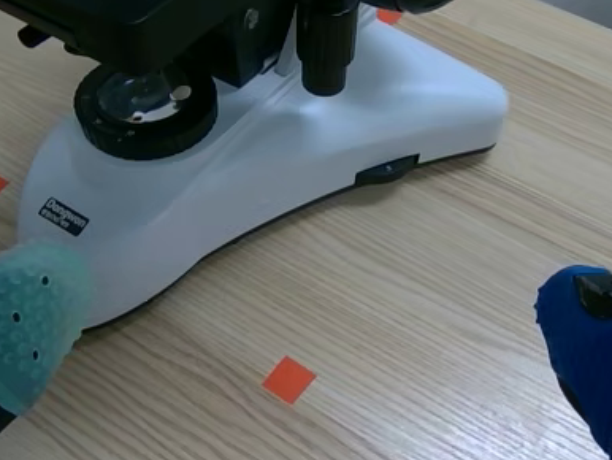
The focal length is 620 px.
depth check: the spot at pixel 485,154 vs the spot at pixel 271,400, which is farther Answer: The spot at pixel 485,154
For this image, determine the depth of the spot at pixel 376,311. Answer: 32.4 cm
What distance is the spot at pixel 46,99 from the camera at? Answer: 41.7 cm
